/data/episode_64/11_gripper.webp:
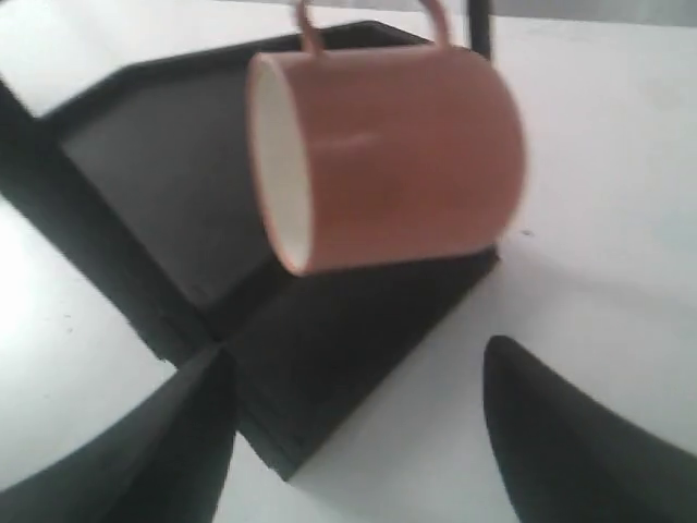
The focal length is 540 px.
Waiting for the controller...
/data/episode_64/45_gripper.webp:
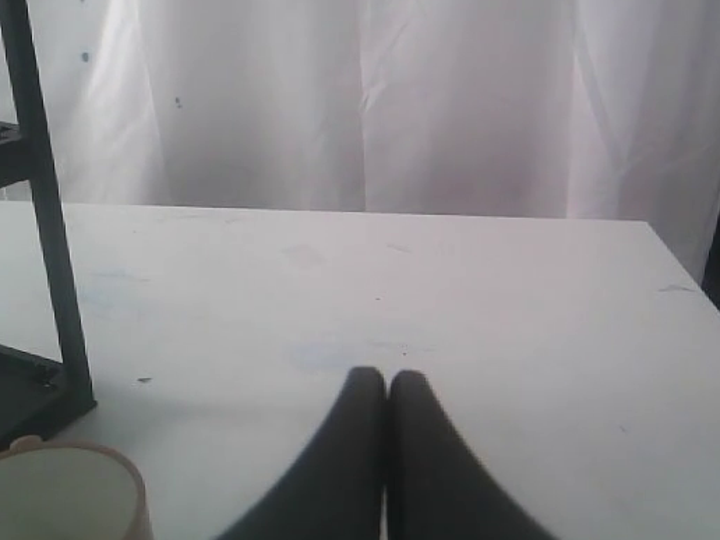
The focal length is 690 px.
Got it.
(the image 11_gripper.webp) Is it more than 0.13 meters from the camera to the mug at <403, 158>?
yes
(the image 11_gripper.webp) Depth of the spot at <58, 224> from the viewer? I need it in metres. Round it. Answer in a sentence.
The distance between the lens and the spot at <58, 224> is 0.16 meters.
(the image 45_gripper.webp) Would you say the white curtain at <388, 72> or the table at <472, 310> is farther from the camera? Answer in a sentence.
Between the white curtain at <388, 72> and the table at <472, 310>, the more distant from the lens is the white curtain.
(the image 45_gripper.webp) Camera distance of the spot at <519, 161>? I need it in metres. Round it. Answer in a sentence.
The camera is separated from the spot at <519, 161> by 0.79 meters.
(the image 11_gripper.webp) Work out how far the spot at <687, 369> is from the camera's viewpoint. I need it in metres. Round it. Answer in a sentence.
The camera sees the spot at <687, 369> at a depth of 0.36 meters.
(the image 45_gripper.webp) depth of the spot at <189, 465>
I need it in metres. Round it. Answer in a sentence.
The spot at <189, 465> lies at roughly 0.40 meters from the camera.
